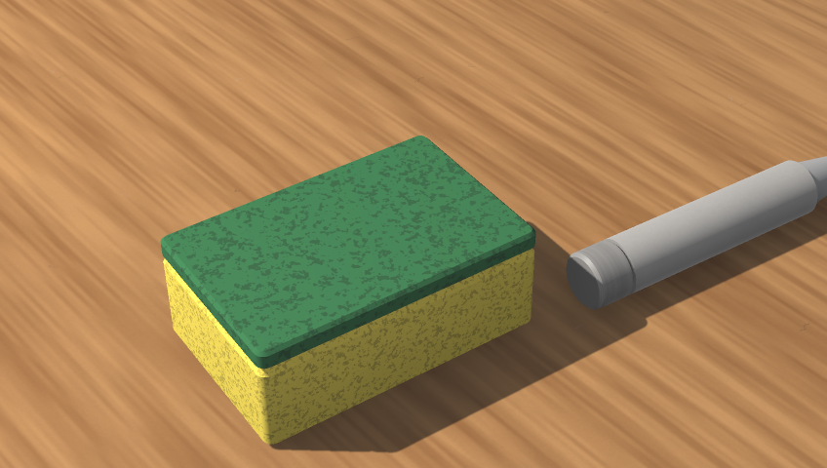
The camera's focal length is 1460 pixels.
Could you tell me how far apart the sponge at 347,285 and the marker at 695,232 really are, in centimeters?
10.9
the spot at 298,205 further than 17 cm from cam
yes
Can you tell how far the spot at 799,26 is from the camera, in centimeters?
53.7
Kindly provide the distance between the spot at 659,170 and the spot at 370,303. [centimeters]
14.0
From this vantage point, how far off is the spot at 370,303, in centimeters?
36.9
What's the z-distance of the sponge at 347,285 from the camera, in centimeters?
37.5
distance camera the marker at 695,232
[centimeters]
42.1
What distance is the spot at 449,349 from the camera at, in centimeters?
39.7
